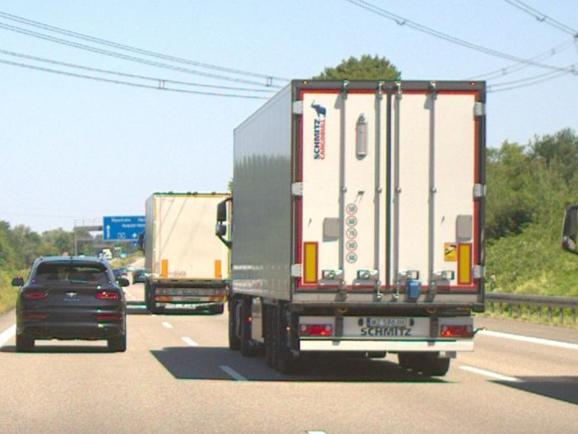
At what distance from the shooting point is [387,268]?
120 ft

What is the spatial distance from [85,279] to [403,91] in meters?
11.3

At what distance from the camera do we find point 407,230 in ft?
120

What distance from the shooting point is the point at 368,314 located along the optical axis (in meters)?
36.8

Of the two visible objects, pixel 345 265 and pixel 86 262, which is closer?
pixel 345 265

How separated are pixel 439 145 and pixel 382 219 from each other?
121cm

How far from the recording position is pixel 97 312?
159 ft

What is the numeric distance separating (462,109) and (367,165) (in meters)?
1.41

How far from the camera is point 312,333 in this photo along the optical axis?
38.8 m

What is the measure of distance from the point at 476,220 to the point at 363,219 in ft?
4.77

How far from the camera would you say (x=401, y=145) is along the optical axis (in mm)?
36667

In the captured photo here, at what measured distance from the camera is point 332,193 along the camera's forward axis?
120 feet

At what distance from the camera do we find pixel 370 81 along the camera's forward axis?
36.4m

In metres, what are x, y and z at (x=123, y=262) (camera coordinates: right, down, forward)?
(-2.89, 0.78, 49.16)

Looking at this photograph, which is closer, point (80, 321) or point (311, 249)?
point (311, 249)

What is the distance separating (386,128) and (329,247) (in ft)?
5.69

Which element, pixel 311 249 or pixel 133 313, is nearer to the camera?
pixel 311 249

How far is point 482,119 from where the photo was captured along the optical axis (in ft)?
121

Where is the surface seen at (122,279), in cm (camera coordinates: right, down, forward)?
(-287, 107, 4856)

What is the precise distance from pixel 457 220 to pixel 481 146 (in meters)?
0.99

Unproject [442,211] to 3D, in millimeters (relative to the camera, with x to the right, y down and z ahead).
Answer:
(1985, -74, 36731)
